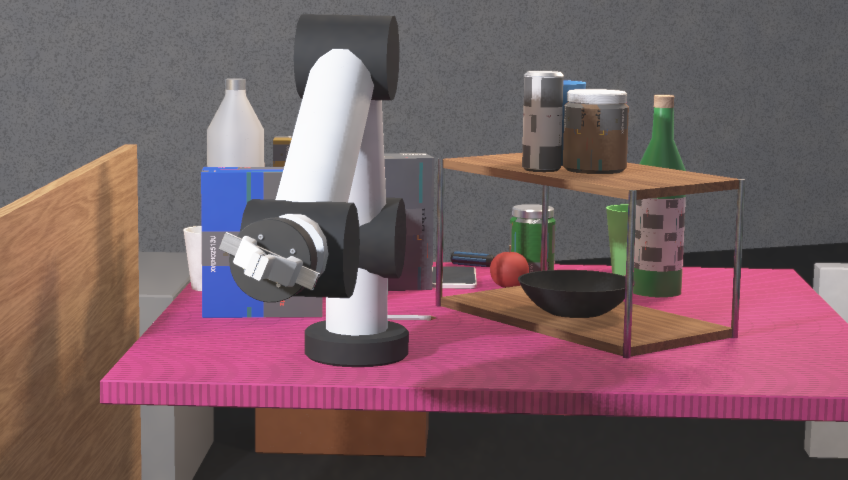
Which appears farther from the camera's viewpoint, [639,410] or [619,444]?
[619,444]

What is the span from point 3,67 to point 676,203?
3499mm

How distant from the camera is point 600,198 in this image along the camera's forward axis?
641.3cm

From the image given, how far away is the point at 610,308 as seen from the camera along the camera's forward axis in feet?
7.467

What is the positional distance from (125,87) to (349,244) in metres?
4.046

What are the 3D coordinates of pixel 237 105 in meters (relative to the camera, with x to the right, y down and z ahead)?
(-0.285, -0.206, 2.531)

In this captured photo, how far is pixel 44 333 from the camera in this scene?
2.184 meters

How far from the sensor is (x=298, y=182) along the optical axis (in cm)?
175.8

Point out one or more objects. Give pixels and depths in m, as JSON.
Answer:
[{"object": "bottle", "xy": [660, 216], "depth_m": 2.474}, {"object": "bowl", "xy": [574, 299], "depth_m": 2.239}]

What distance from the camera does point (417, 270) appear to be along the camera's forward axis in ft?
8.244

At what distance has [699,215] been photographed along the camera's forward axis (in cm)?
660.3

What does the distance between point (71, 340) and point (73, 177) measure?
230 mm

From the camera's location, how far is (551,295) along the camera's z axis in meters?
2.246

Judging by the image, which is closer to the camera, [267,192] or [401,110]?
[267,192]

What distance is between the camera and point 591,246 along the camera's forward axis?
643.2 cm

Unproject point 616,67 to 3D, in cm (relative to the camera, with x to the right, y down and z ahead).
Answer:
(73.9, -66.2, 634.9)

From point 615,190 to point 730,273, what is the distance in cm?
66.1

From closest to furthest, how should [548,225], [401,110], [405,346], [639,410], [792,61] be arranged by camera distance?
1. [639,410]
2. [405,346]
3. [548,225]
4. [401,110]
5. [792,61]
